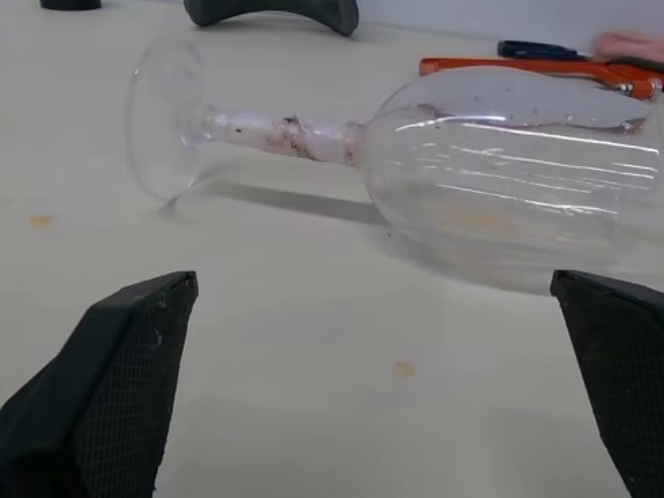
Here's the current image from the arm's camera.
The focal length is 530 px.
Taking depth into account, the point at (224,230) and the point at (397,95) are 0.087m apart.
Of the point at (446,324) and the point at (585,288), the shallower in depth is the point at (585,288).
The distance of the point at (585,288) from the point at (458,468) is about 0.059m.
Relative to the camera, the point at (224,230) sits at a depth of 0.217m.
A straight line from the point at (490,311) to the point at (447,128) would be 0.067m long.
